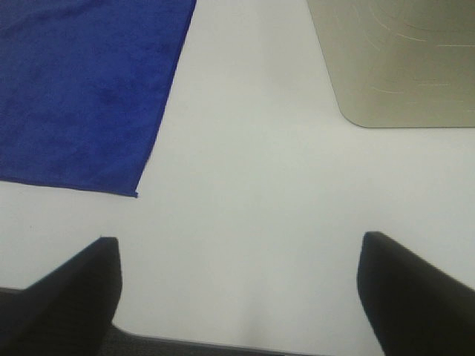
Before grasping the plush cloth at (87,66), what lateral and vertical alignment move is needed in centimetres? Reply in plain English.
16.9 cm left and 2.4 cm up should do it.

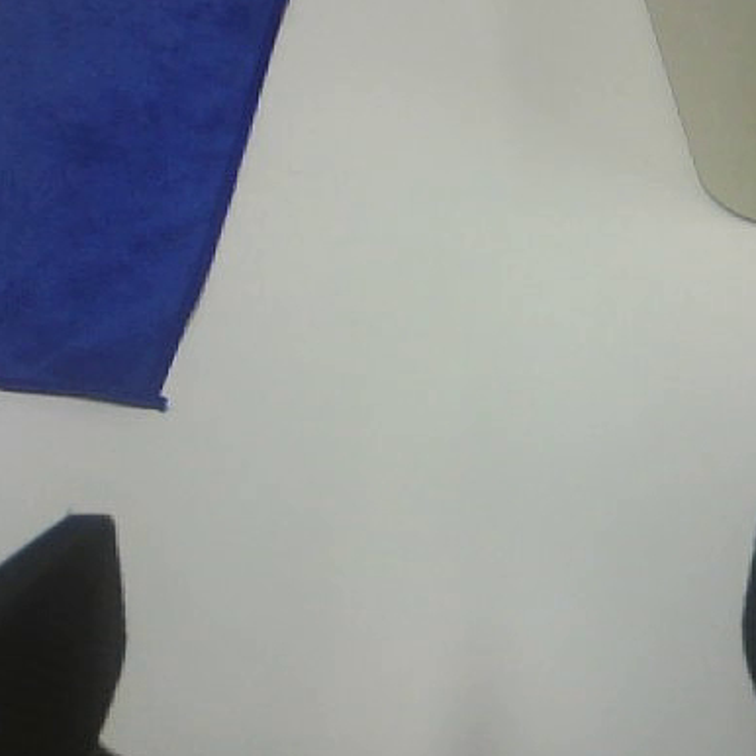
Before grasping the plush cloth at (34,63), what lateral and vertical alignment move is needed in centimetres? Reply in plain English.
16.9 cm left and 2.4 cm up should do it.

